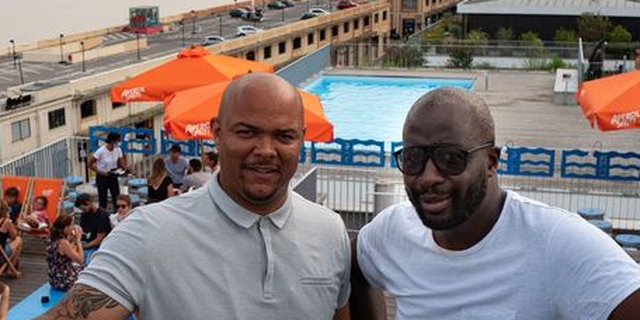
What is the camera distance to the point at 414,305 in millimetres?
2191

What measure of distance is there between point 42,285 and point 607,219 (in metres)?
6.90

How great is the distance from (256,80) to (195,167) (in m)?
8.00

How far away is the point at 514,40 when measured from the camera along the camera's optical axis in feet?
179

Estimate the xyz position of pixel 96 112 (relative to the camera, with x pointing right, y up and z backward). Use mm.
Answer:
(-10791, 2269, -44087)

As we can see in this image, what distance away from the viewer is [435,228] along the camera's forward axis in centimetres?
216

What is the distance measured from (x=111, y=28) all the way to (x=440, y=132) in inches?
2469

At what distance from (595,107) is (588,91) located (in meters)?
0.79

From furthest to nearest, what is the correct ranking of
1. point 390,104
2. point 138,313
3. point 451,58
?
1. point 451,58
2. point 390,104
3. point 138,313

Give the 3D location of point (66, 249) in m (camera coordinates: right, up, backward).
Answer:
(-2.25, -0.79, -8.06)

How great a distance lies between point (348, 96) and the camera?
2658cm

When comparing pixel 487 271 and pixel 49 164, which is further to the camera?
pixel 49 164

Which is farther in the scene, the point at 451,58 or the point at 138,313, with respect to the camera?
the point at 451,58

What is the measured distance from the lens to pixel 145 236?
2.08m

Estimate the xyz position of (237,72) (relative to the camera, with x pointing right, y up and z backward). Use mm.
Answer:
(-1203, 1275, -13497)

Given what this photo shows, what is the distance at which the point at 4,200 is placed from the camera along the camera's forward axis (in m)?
9.53

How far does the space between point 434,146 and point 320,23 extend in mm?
70789

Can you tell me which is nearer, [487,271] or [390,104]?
[487,271]

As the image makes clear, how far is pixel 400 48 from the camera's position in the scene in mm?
36752

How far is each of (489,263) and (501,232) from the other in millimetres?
79

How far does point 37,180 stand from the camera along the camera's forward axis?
10.8 metres

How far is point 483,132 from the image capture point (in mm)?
2210

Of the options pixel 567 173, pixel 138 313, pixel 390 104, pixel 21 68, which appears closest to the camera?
pixel 138 313
